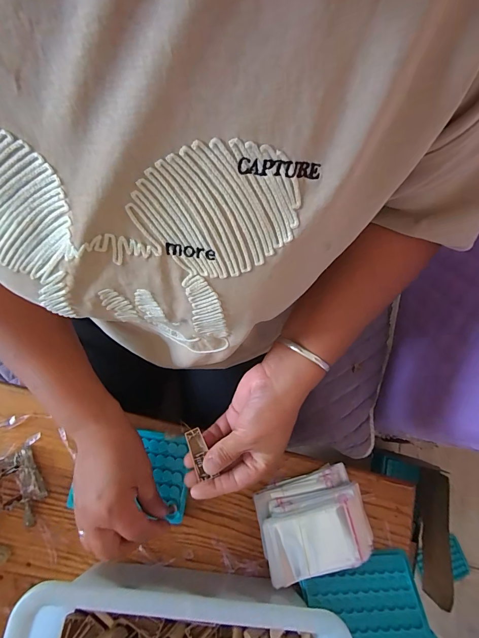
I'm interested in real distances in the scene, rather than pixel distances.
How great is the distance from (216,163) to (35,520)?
1.452 feet

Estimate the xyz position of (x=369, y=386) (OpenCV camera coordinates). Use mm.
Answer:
(218, 114, 559)

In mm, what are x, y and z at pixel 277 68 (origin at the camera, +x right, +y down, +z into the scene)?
(15, -99, 131)

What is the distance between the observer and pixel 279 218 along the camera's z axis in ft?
0.581

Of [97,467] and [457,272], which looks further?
[457,272]

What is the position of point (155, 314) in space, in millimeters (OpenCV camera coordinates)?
(-62, -4, 244)

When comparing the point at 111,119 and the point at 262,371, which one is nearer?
the point at 111,119

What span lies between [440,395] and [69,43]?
1.586ft

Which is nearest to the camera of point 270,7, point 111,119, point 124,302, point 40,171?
point 270,7

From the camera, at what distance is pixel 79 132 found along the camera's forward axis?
0.491 ft

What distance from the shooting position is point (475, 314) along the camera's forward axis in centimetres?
39.7

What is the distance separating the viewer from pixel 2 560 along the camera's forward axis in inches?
14.57

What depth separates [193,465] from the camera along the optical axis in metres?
0.333

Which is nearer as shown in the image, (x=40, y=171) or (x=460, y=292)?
(x=40, y=171)

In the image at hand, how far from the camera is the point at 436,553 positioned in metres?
0.656

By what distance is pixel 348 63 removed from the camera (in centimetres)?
12.9

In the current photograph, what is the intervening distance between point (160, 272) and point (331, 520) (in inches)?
13.14

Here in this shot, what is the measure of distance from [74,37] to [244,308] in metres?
0.156

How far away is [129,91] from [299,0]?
71 mm

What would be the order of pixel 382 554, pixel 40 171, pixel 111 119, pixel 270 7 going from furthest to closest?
pixel 382 554 → pixel 40 171 → pixel 111 119 → pixel 270 7

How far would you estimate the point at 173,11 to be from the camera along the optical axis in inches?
4.59

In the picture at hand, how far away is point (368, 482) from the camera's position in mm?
414

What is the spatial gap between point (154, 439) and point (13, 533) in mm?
191
